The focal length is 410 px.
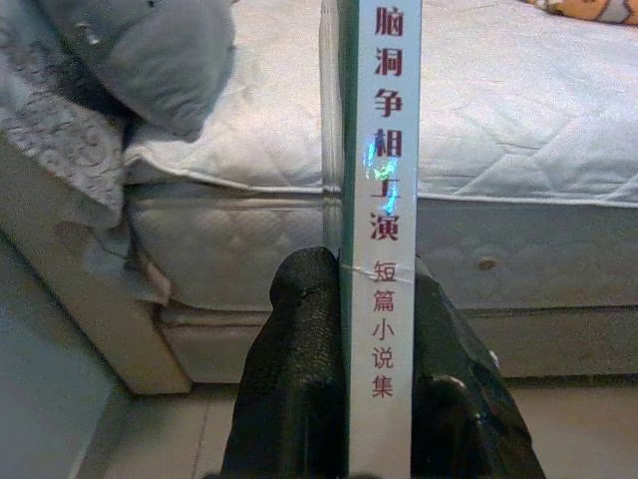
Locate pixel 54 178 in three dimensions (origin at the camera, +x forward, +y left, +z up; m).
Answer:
(0.475, 0.314, 0.074)

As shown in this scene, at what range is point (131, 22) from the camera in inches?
18.91

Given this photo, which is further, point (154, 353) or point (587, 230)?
point (154, 353)

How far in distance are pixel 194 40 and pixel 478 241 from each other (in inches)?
19.48

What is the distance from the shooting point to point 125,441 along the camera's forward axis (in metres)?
0.847

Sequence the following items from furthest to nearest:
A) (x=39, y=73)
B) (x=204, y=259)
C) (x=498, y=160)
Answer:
1. (x=204, y=259)
2. (x=498, y=160)
3. (x=39, y=73)

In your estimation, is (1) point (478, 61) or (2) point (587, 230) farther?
(1) point (478, 61)

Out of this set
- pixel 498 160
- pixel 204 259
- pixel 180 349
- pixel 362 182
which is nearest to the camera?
pixel 362 182

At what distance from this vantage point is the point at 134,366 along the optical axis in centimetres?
83.5

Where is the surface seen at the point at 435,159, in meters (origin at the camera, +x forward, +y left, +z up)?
(0.556, -0.154, 0.112)

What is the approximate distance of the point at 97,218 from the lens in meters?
0.512

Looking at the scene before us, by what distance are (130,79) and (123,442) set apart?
0.729 m

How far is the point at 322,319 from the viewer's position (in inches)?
2.63

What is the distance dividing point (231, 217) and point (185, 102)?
16.9 cm

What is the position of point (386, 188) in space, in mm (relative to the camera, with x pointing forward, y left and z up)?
(62, -10, 8)

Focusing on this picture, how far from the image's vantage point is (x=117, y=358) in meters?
0.815

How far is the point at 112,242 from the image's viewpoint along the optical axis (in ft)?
1.925

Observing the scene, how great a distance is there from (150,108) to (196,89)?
0.227 ft

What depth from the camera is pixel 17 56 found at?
445 millimetres

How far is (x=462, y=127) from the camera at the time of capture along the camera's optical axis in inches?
22.52

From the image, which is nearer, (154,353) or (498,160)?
(498,160)

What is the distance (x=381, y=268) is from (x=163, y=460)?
3.060 ft

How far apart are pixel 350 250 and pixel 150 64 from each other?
54.0cm
